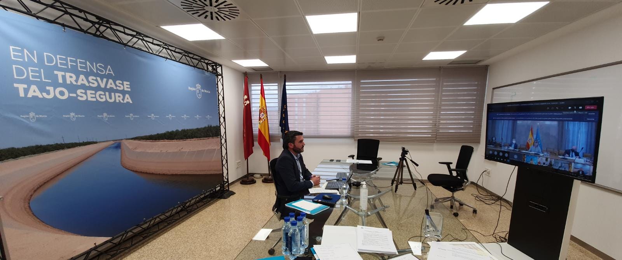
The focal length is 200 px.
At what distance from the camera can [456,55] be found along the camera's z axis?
3.57 metres

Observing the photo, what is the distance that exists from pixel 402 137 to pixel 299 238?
4.09 meters

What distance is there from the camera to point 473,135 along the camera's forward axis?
441 centimetres

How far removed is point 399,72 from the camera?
452 cm

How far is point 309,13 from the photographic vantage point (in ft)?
6.90

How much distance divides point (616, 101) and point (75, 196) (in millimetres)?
5441

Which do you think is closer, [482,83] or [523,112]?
[523,112]

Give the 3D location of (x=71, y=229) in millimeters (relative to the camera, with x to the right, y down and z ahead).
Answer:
(-2221, 926, 1869)

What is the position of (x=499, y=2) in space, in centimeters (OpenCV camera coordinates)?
(176, -119, 188)

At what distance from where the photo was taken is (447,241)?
141 centimetres

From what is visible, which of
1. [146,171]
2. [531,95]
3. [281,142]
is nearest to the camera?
[146,171]

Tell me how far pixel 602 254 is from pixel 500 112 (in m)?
2.19

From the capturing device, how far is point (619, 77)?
2.06 meters

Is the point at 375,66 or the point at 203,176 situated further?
the point at 375,66

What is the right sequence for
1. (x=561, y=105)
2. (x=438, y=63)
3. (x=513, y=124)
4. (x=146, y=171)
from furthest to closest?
(x=438, y=63)
(x=146, y=171)
(x=513, y=124)
(x=561, y=105)

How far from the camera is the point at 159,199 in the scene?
8.97 feet

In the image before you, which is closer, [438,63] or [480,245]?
[480,245]

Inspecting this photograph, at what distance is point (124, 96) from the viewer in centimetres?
231

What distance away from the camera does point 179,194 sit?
120 inches

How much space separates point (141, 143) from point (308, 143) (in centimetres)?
325

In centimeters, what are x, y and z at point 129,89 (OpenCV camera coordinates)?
(-214, -48, 238)

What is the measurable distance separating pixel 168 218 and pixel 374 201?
9.36 feet

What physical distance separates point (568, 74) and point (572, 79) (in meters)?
0.09
